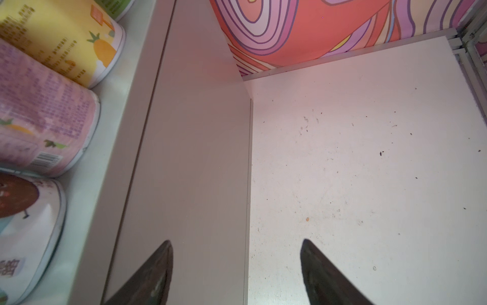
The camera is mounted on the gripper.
TCP to the pink-labelled can located at <49, 109> along tool axis: 5.1cm
Up/down (gripper camera) from the gripper axis to the pink-labelled can located at <49, 109>: up
the pink-labelled can located at <49, 109> sideways correction: 11.8cm to the left
